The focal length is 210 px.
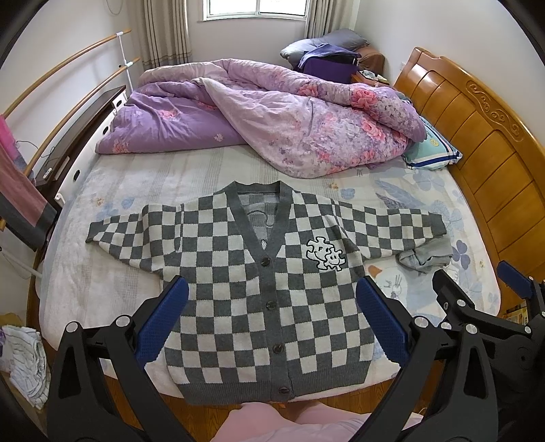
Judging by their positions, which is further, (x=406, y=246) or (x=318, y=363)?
(x=406, y=246)

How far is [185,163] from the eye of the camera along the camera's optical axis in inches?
31.15

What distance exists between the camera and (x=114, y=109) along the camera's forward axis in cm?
150.4

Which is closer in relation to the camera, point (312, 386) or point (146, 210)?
point (312, 386)

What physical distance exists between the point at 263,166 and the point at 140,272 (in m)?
0.588

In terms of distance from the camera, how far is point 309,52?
5.360 ft

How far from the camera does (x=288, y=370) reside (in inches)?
16.81

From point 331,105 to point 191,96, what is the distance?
27.85 inches

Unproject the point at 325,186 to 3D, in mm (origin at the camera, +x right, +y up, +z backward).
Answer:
(204, 127, -780)

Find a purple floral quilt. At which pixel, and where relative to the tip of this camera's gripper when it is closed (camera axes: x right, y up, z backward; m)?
(272, 115), offset (0.000, 0.451, -0.637)

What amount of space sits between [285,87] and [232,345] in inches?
44.84

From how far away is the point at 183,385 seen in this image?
37.4 cm

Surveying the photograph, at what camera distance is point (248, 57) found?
2.344 m

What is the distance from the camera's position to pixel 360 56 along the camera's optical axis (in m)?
1.575

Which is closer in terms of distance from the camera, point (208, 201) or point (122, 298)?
point (122, 298)

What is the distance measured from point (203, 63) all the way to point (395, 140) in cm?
122.5

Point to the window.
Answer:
[255,8]

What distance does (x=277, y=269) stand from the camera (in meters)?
0.561

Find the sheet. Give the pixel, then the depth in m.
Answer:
(119, 272), 0.528 m

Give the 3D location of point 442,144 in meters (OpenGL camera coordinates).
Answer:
(1.002, 0.439, -0.866)

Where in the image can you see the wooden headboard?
(477, 135)
